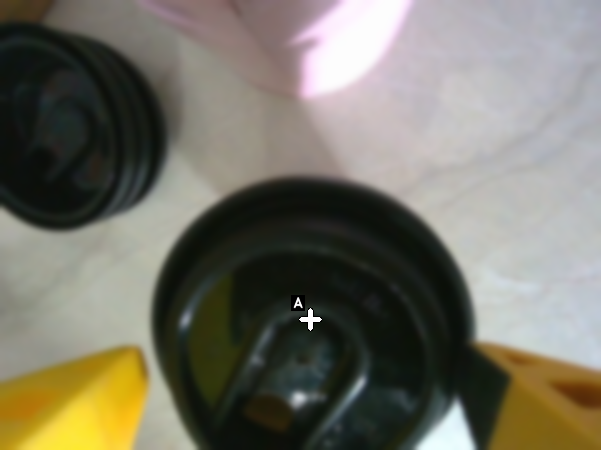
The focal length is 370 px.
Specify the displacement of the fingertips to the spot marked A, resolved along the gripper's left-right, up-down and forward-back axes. right: 0.2 centimeters / up: 1.4 centimeters / forward: 0.1 centimeters
